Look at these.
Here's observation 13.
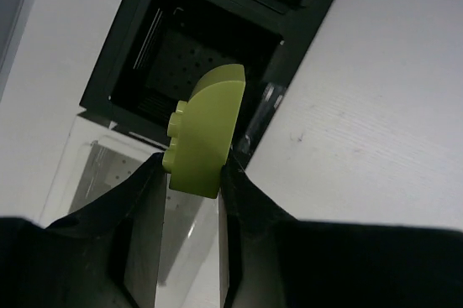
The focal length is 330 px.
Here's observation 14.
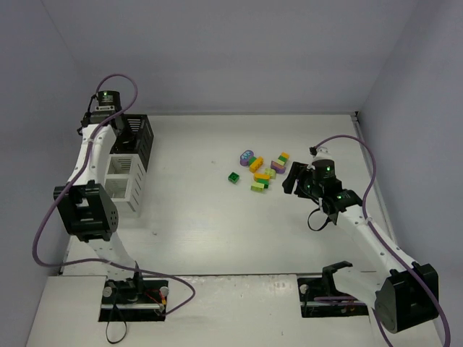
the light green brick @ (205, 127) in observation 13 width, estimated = 2.4 cm
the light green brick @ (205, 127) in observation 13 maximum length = 5.1 cm
